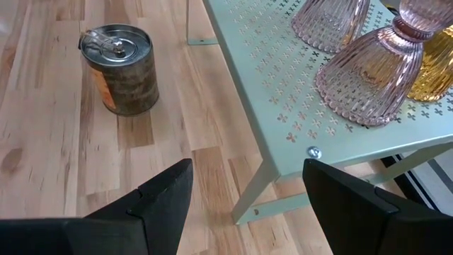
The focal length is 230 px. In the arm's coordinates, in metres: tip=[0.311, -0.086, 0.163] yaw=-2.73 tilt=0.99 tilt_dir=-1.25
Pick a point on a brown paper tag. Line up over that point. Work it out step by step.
Brown paper tag: at (101, 83)
Spot straight below the gripper: (218, 238)
Offset right in the image ≈ -0.147 m
Offset up in the image ≈ 0.147 m
Image right, in the arm's axes = (cos(yaw), sin(yaw)) = (cos(-2.73), sin(-2.73)) = (-0.916, -0.400)
Image up, in the arm's axes = (-sin(yaw), cos(yaw)) = (0.400, -0.916)
Move = offset right · image right + offset up · image up = -0.147 · (-0.916, -0.400) + 0.147 · (0.400, -0.916) = (0.193, -0.076) m
Target = tip + move = (0.311, -0.086) + (0.193, -0.076) = (0.504, -0.162) m
Length of the move = √(0.193² + (-0.076)²) = 0.207 m
Lined up before moving (within 0.02 m)? 0.207 ≥ 0.02, so no
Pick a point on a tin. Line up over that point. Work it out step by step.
Tin: at (115, 45)
Spot straight below the gripper: (218, 238)
Offset right in the image ≈ -0.132 m
Offset up in the image ≈ 0.177 m
Image right, in the arm's axes = (cos(yaw), sin(yaw)) = (cos(-2.73), sin(-2.73)) = (-0.916, -0.400)
Image up, in the arm's axes = (-sin(yaw), cos(yaw)) = (0.400, -0.916)
Move = offset right · image right + offset up · image up = -0.132 · (-0.916, -0.400) + 0.177 · (0.400, -0.916) = (0.192, -0.109) m
Target = tip + move = (0.311, -0.086) + (0.192, -0.109) = (0.503, -0.195) m
Length of the move = √(0.192² + (-0.109)²) = 0.221 m
Lined up before moving (within 0.02 m)? 0.221 ≥ 0.02, so no
